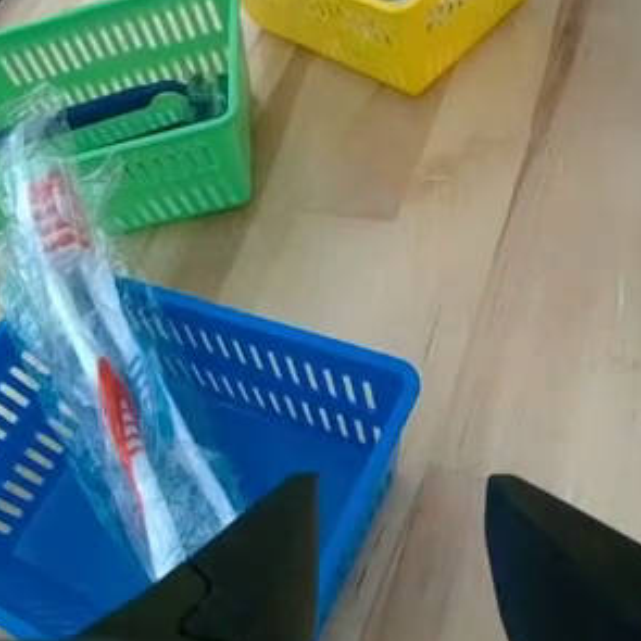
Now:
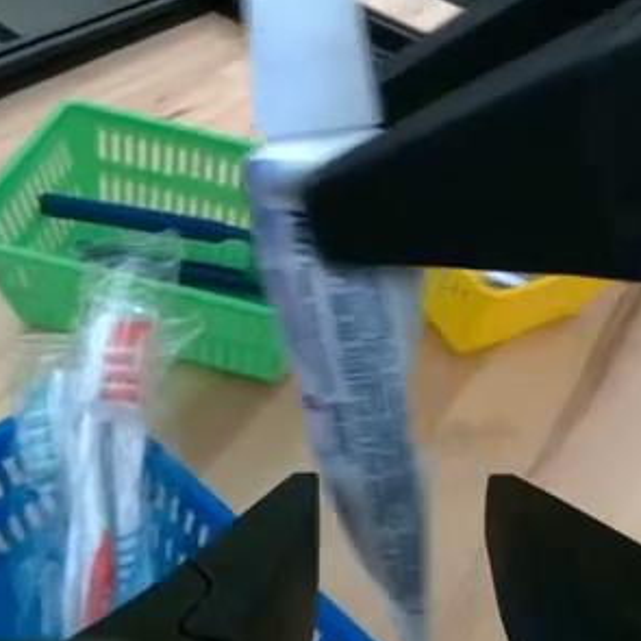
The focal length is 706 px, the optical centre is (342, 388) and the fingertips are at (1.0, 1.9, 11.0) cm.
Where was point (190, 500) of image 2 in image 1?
[196, 320]
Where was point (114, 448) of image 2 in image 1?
[87, 291]
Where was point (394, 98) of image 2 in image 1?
out of view
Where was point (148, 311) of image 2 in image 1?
[51, 162]
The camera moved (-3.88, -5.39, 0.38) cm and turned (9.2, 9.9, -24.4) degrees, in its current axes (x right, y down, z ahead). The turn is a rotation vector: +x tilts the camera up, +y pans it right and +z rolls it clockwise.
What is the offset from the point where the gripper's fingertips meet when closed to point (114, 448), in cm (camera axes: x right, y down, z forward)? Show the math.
In image 1: (87, 291)
Lens distortion: small
With the camera's turn undone = (87, 291) rotated by (-9.2, -9.9, 24.4) degrees = (-6, 271)
Shift in y = 271 - 448 = -177 px
Pixels from centre = 271 - 388 = -117 px
Depth = (focal length * move down - pixels from centre * move ahead) / shift = (706 * (-5.39) - (-117) * 0.38) / (-177) = (-3805.34 - (-44.46)) / (-177) = -3760.88 / (-177) = 21.2 cm
Right of the camera = (x - centre x) * depth / focal length = (114 - 342) * 21.2 / 706 = -6.8 cm
Down from the camera = (y - centre y) * depth / focal length = (448 - 388) * 21.2 / 706 = 1.8 cm
Offset = (right, down, depth) - fingertips = (-6.8, 1.8, 21.2) - (1.0, 1.9, 11.0) = (-7.8, -0.1, 10.2) cm
Would closing now pinch that exact spot? no
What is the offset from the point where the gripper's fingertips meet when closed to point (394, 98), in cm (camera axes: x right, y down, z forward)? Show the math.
In image 1: out of view, so can't triangulate
Depth by eye ~ 10.7 cm
Right of the camera = (x - centre x) * depth / focal length = (394 - 342) * 10.7 / 706 = 0.8 cm
Down from the camera = (y - centre y) * depth / focal length = (98 - 388) * 10.7 / 706 = -4.4 cm
Offset = (right, down, depth) - fingertips = (0.8, -4.4, 10.7) - (1.0, 1.9, 11.0) = (-0.2, -6.3, -0.3) cm
Would closing now pinch that exact spot? no
